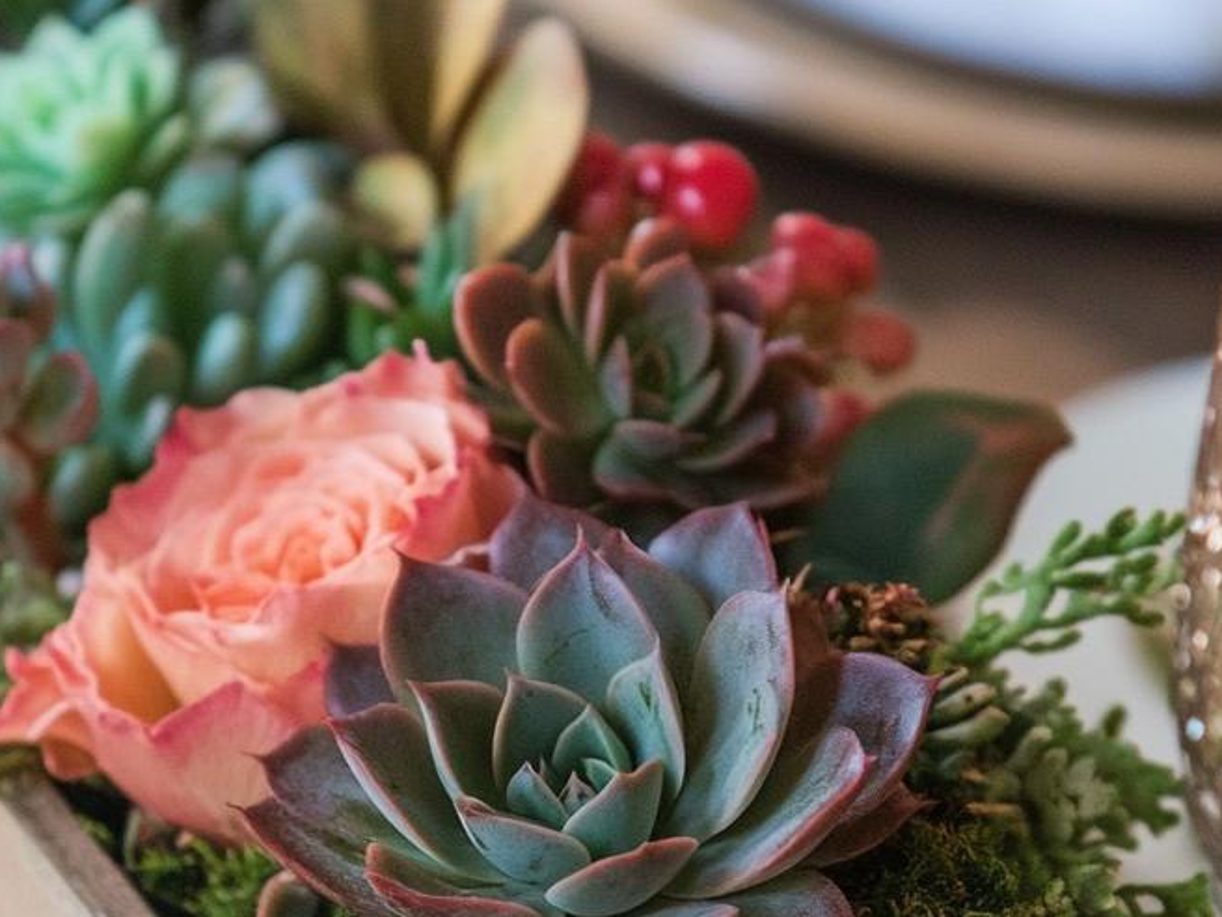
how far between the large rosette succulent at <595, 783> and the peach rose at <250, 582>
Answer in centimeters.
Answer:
8.2 cm
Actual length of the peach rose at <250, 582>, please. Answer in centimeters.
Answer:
9.1 cm
